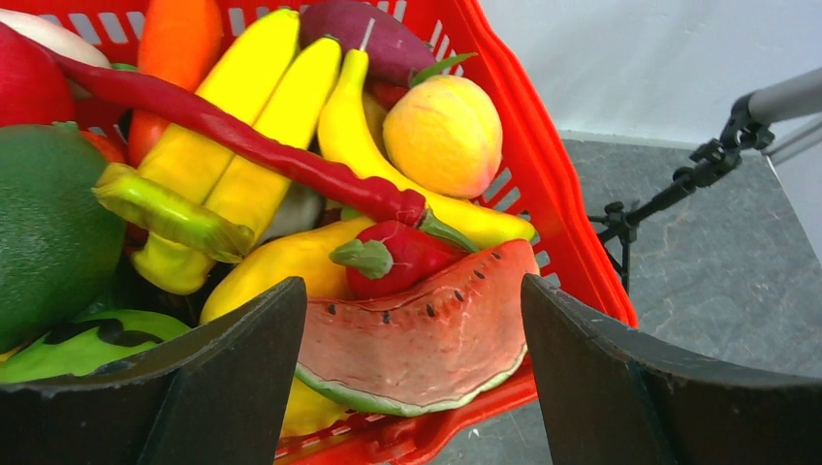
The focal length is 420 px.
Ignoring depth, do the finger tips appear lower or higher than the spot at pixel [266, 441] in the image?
higher

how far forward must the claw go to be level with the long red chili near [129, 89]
121 mm

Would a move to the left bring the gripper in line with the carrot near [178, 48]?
yes

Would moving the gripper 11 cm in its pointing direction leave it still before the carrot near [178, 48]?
yes

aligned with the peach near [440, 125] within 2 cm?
no

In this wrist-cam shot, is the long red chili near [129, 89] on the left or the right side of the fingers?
left

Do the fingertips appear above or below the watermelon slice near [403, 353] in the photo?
above

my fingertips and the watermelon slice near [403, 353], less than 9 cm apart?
yes

